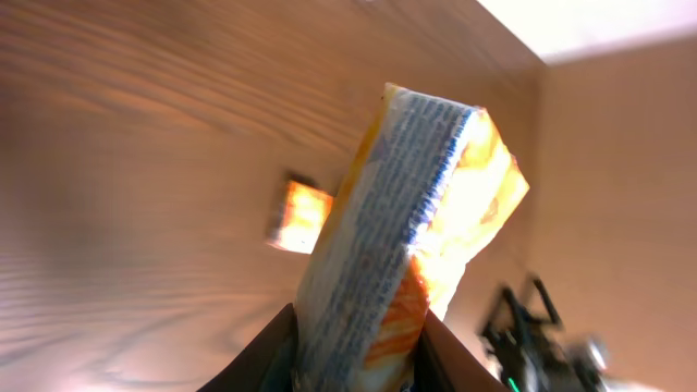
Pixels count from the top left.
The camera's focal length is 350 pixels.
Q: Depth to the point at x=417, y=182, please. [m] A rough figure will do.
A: 0.07m
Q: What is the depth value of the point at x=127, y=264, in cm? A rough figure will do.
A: 31cm
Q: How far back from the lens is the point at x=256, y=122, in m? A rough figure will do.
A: 0.39m
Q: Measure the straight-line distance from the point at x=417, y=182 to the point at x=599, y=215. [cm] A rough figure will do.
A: 103cm
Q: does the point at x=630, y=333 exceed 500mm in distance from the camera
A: Yes
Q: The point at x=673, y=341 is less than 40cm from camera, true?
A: No
